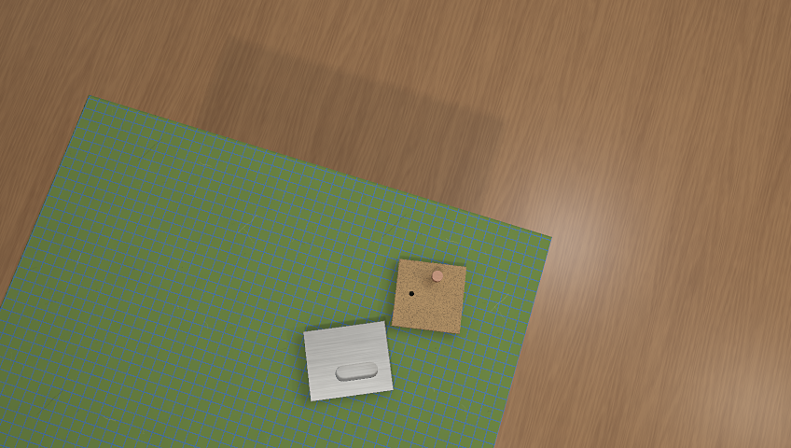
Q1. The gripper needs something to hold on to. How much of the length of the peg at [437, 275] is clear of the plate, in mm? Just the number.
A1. 12

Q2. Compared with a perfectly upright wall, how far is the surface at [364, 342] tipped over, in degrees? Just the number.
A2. 90

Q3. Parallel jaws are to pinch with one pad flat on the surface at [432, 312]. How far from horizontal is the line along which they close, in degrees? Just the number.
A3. 90

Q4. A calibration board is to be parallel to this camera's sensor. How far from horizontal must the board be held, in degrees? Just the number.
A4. 10

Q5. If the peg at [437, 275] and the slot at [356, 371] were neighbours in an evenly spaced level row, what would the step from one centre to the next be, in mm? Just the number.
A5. 126

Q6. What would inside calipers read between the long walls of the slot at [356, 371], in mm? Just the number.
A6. 16

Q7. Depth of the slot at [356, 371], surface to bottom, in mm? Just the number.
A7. 7

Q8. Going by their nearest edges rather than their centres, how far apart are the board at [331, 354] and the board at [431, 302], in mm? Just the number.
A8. 6

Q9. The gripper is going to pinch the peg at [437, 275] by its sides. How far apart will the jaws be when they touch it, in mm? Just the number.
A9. 11

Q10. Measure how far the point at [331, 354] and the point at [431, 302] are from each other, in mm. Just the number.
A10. 114

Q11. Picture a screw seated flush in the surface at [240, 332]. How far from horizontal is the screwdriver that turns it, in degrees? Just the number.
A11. 90

